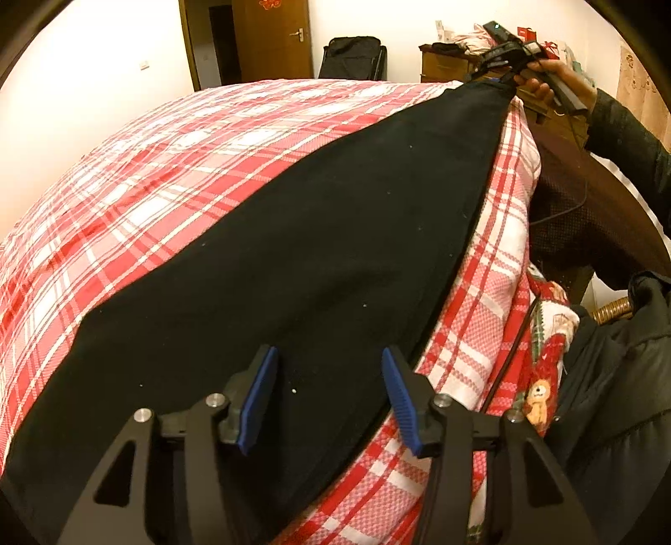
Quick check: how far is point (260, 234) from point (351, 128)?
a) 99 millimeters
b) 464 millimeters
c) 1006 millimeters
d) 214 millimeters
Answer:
d)
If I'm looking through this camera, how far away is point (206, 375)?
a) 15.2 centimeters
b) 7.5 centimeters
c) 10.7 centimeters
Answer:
c)
